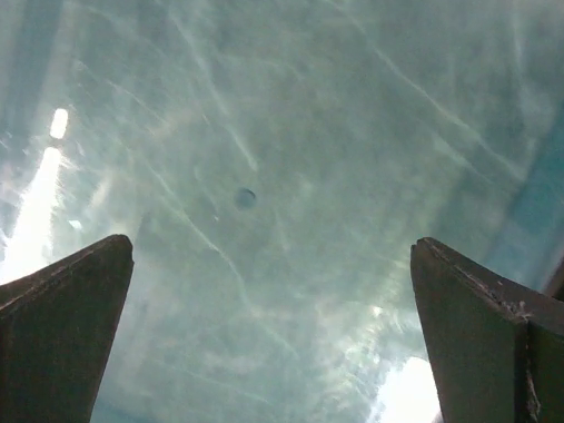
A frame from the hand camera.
I'd like the distance from the camera to the spot at pixel (362, 170). (Unit: inches) No need to be exact. Just the number.
=> 9
Work out how far the spot at pixel (179, 133) is from the spot at pixel (20, 361). (Unit: inches) No need to be exact. Just the number.
=> 6
From this vantage point, how far off is the spot at pixel (20, 361)? (Unit: inches) No need to be exact. Just the number.
=> 4
How far away from the viewer does the spot at pixel (282, 283) sit? (Unit: inches) No need to be exact. Just the number.
=> 10
Less than 20 inches from the camera: is that where the spot at pixel (356, 15) is?
=> Yep
Where along the depth axis is the spot at pixel (425, 202), counting from the camera? (Unit: inches) No need to be exact. Just the number.
=> 9
distance from camera to the spot at pixel (179, 133)? (Unit: inches) No need to be exact. Just the number.
=> 9
